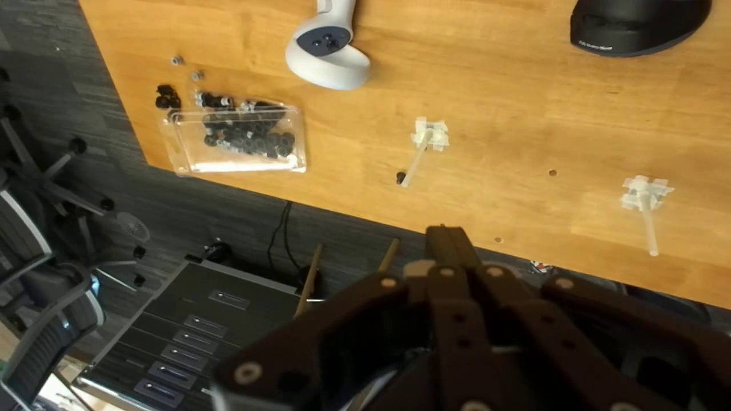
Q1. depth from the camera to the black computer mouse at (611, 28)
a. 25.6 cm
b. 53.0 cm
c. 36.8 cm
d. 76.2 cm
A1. c

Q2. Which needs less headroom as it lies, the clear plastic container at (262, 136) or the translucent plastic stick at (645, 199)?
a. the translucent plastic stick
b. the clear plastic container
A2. b

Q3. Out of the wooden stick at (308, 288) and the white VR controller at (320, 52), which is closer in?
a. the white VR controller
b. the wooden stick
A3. a

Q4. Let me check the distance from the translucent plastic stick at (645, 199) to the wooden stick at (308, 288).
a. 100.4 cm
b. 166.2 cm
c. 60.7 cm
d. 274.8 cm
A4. b

